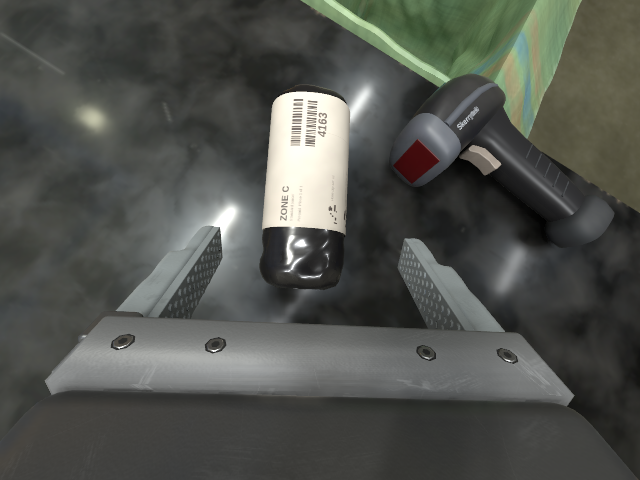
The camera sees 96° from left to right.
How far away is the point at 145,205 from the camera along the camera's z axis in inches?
9.95

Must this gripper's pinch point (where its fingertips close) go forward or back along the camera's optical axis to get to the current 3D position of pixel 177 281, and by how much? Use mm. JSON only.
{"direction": "back", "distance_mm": 54}

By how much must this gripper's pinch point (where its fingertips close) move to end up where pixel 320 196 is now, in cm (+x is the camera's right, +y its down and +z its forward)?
(0.4, -3.5, 3.6)

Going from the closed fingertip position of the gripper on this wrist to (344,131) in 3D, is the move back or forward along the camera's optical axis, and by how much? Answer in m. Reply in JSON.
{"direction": "forward", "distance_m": 0.054}

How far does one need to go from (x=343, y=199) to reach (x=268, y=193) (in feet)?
0.179

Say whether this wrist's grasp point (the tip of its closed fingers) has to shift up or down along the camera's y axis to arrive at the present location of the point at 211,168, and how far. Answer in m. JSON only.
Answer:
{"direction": "up", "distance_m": 0.069}

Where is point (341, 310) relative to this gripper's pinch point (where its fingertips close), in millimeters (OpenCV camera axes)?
(23, 57, 88)

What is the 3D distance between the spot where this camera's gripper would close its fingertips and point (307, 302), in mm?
101

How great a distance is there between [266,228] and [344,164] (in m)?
0.075

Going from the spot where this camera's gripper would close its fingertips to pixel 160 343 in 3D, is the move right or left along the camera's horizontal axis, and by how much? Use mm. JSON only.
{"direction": "left", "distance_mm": 33}

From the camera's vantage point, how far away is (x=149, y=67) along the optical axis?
272 millimetres

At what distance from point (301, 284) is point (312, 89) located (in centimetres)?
14.2

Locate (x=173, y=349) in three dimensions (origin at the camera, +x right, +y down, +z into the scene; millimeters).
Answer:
(-33, 25, 65)

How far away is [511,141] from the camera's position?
0.242 meters

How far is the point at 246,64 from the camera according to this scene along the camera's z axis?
27.9 cm

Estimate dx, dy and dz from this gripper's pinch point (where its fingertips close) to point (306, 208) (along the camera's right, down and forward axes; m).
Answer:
(-0.005, -0.026, 0.033)

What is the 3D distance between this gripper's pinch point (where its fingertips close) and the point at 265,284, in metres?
0.103

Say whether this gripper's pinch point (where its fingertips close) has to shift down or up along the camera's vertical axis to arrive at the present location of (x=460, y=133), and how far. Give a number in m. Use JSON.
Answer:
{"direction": "up", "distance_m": 0.084}

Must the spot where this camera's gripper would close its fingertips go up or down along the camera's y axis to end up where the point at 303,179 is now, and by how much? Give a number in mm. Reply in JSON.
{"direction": "up", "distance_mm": 46}

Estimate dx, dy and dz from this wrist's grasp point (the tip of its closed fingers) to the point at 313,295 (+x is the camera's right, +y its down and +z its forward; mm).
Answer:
(-2, 44, 88)
